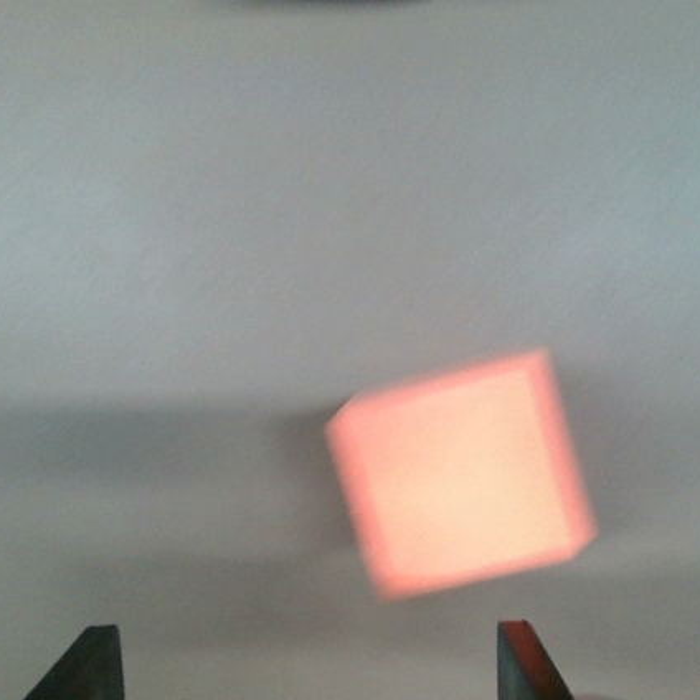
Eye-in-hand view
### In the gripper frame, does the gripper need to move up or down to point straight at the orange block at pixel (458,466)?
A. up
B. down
A

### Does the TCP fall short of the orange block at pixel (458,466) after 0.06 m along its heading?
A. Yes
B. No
B

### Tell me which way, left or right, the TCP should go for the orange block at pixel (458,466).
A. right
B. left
A

